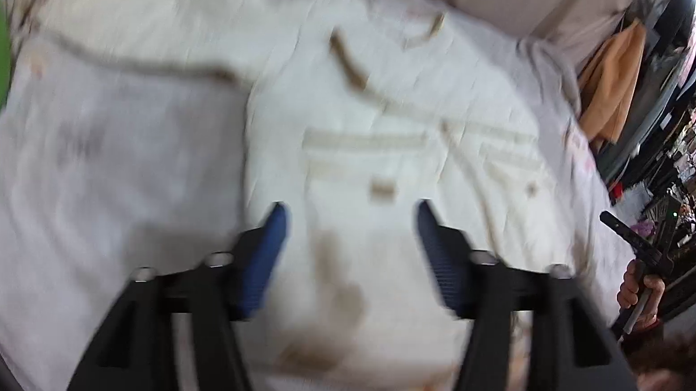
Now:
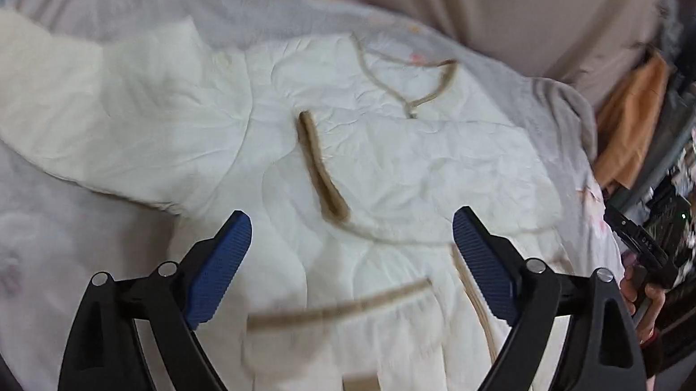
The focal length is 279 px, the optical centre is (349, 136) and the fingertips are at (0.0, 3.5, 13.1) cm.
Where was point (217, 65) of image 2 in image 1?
[274, 5]
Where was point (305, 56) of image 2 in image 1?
[329, 7]
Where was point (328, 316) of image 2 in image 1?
[357, 147]
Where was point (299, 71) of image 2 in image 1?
[326, 15]
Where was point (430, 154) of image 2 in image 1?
[422, 67]
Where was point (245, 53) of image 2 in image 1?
out of view
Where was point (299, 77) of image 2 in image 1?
[327, 17]
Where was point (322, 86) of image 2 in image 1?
[344, 23]
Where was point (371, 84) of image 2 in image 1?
[376, 28]
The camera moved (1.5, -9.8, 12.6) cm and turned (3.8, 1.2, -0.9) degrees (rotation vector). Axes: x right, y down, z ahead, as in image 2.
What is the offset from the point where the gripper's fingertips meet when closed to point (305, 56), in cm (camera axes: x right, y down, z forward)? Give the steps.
Match in image 1: (329, 7)
Lens distortion: too large to triangulate
Depth by eye ≈ 30.9 cm
Right of the camera ≈ -5.1 cm
Down from the camera ≈ -9.2 cm
Offset = (right, down, depth) - fingertips = (-5.1, -9.2, 30.9) - (0.0, 3.5, 13.1) = (-5.1, -12.7, 17.8) cm
Between the fingers? no
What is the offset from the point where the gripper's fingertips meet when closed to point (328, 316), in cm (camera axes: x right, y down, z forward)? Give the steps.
Match in image 1: (357, 147)
Lens distortion: too large to triangulate
Depth by eye ≈ 15.3 cm
Right of the camera ≈ -1.4 cm
Down from the camera ≈ 11.7 cm
Offset = (right, down, depth) - fingertips = (-1.4, 11.7, 15.3) - (0.0, 3.5, 13.1) = (-1.4, 8.2, 2.2) cm
Between the fingers? no
